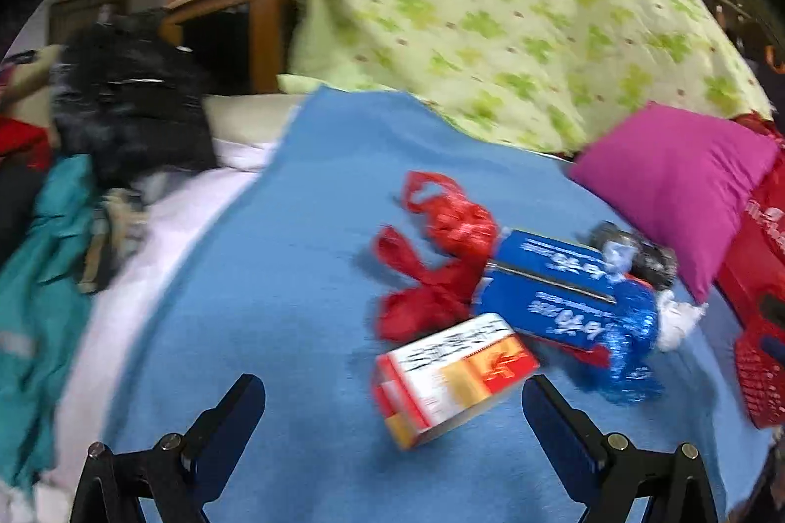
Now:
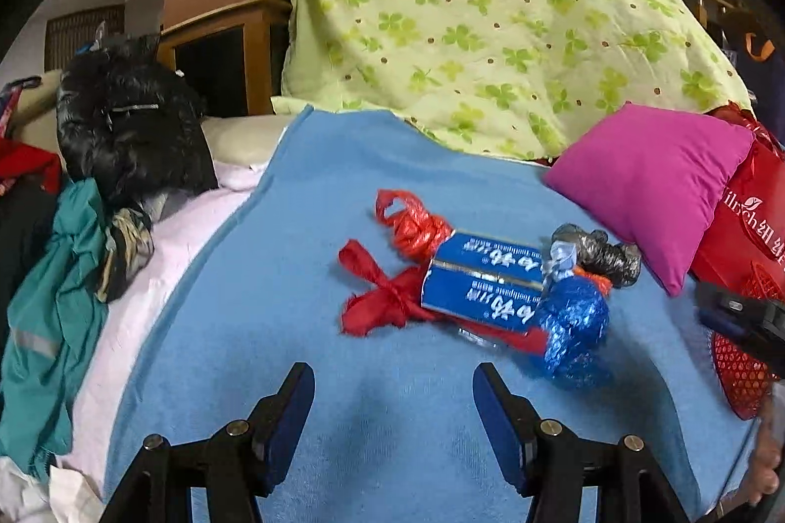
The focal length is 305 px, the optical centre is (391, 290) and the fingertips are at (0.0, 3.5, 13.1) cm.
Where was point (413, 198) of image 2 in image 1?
[450, 183]
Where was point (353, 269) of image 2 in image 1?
[391, 263]
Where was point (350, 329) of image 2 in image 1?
[391, 335]
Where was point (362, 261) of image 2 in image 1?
[402, 253]
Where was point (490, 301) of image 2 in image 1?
[557, 315]
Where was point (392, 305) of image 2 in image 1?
[438, 306]
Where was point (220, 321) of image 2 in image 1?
[227, 317]
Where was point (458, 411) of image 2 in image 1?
[508, 426]
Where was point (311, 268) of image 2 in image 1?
[334, 258]
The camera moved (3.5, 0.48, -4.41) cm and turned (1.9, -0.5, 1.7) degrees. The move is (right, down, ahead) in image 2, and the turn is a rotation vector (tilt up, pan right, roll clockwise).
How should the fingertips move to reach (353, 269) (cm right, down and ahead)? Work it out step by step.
Same point in image 1: (391, 263)
Lens distortion: small
Without the rotation = (391, 263) rotated by (-1.9, 0.5, -1.7) degrees = (393, 273)
Shift in x = 393 - 353 = 40 px
Pixels from centre = 393 - 391 = 2 px
Depth = (focal length × move right - pixels from centre × move ahead) / shift = (305 × 3.5 - 2 × (-4.41)) / 40 = (1067.5 - (-8.82)) / 40 = 1076.32 / 40 = 26.9 cm
Right of the camera = (x - centre x) × depth / focal length = (353 - 391) × 26.9 / 305 = -3.4 cm
Down from the camera = (y - centre y) × depth / focal length = (269 - 290) × 26.9 / 305 = -1.9 cm
From the fingertips = (right, down, depth) - fingertips = (-3.4, -1.9, 26.9) - (0.0, 3.5, 13.1) = (-3.4, -5.4, 13.8) cm
Would closing now pinch that exact spot? no
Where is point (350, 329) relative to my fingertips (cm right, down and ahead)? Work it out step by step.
Same point in image 1: (391, 335)
Lens distortion: small
Without the rotation = (391, 335) rotated by (-1.9, 0.5, -1.7) degrees = (395, 345)
Shift in x = 395 - 350 = 45 px
Pixels from centre = 395 - 391 = 4 px
Depth = (focal length × move right - pixels from centre × move ahead) / shift = (305 × 3.5 - 4 × (-4.41)) / 45 = (1067.5 - (-17.64)) / 45 = 1085.14 / 45 = 24.1 cm
Right of the camera = (x - centre x) × depth / focal length = (350 - 391) × 24.1 / 305 = -3.2 cm
Down from the camera = (y - centre y) × depth / focal length = (329 - 290) × 24.1 / 305 = 3.1 cm
From the fingertips = (right, down, depth) - fingertips = (-3.2, 3.1, 24.1) - (0.0, 3.5, 13.1) = (-3.2, -0.4, 11.0) cm
Would closing now pinch that exact spot? no
